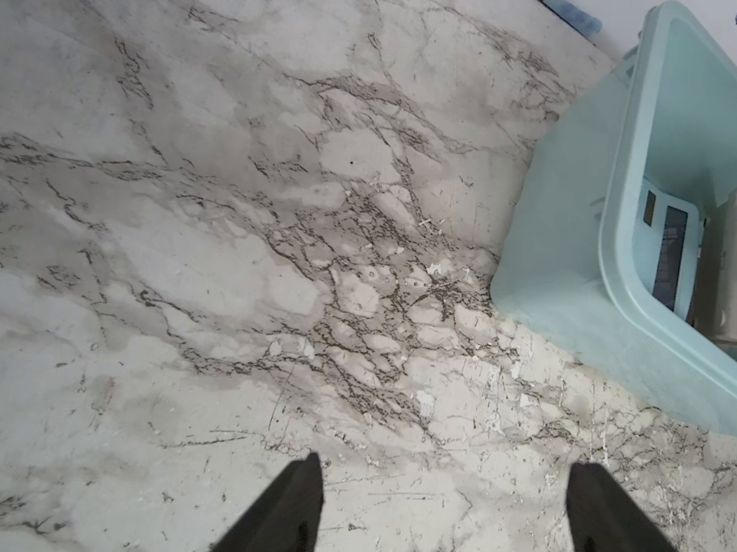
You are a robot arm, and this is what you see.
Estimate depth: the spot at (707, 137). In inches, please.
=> 10.6 in.
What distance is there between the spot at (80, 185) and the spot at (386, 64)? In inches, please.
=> 8.2 in.
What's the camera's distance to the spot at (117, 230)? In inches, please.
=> 9.6 in.
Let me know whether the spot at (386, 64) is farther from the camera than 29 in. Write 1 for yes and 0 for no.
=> 0
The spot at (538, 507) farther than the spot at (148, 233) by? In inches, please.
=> 1.8 in.
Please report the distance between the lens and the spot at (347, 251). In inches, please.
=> 11.0 in.
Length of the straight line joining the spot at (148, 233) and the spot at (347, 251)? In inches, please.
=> 4.3 in.
